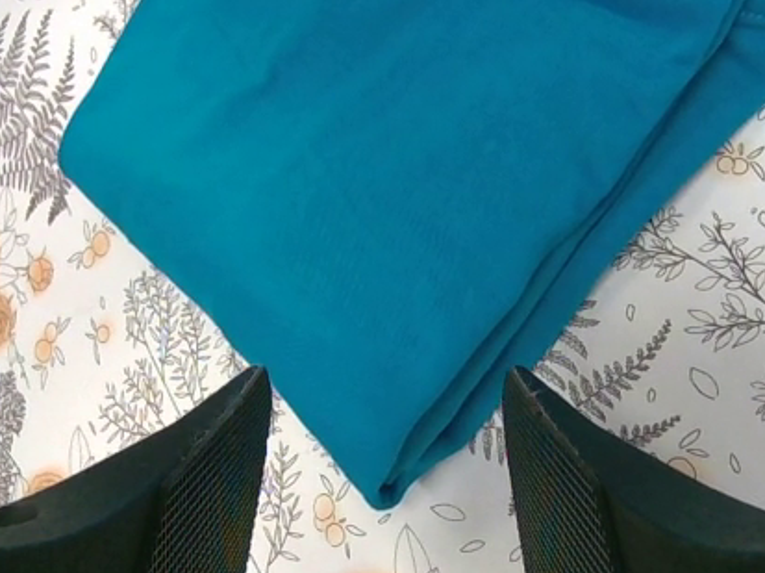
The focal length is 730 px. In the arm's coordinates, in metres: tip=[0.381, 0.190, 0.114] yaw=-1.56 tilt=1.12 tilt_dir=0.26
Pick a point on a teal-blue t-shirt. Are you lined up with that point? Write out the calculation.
Teal-blue t-shirt: pixel (393, 104)
Spot straight below the gripper: (529, 400)
Gap right in the picture ≈ -0.041 m
Gap up in the picture ≈ 0.104 m
Picture right, in the arm's axes = (cos(yaw), sin(yaw)) = (cos(-1.56), sin(-1.56)) = (0.011, -1.000)
Picture up, in the arm's axes = (-sin(yaw), cos(yaw)) = (1.000, 0.011)
Move = gap right × picture right + gap up × picture up = -0.041 × (0.011, -1.000) + 0.104 × (1.000, 0.011) = (0.104, 0.042) m
New position = tip + move = (0.381, 0.190) + (0.104, 0.042) = (0.485, 0.232) m
Length of the move = √(0.104² + 0.042²) = 0.112 m
Lined up (within 0.02 m)? 0.112 ≥ 0.02, so no
